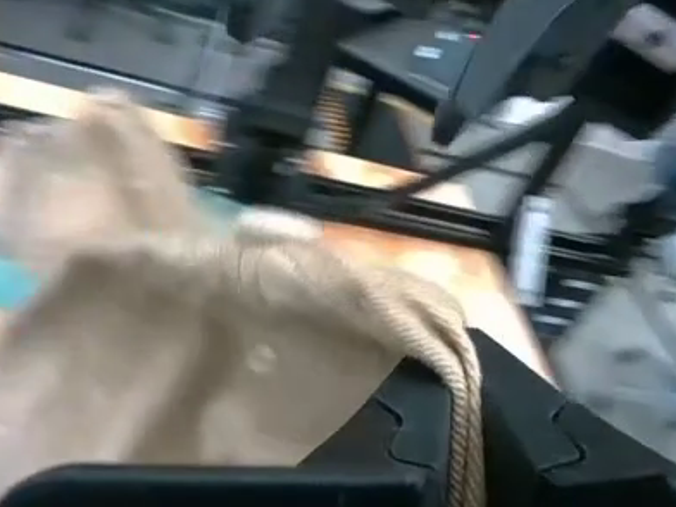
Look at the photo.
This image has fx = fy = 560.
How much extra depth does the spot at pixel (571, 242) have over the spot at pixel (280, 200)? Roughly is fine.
about 20 cm
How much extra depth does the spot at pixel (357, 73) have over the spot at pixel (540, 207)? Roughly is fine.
about 34 cm
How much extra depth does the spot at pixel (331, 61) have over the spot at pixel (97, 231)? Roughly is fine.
about 13 cm
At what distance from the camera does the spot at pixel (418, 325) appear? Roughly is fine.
about 9 cm
